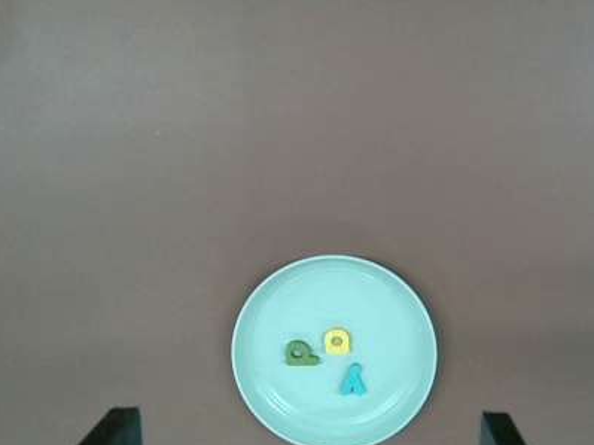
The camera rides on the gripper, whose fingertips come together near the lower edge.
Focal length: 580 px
- Euclidean distance to the mint-green plate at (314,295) from fingertips: 41 centimeters
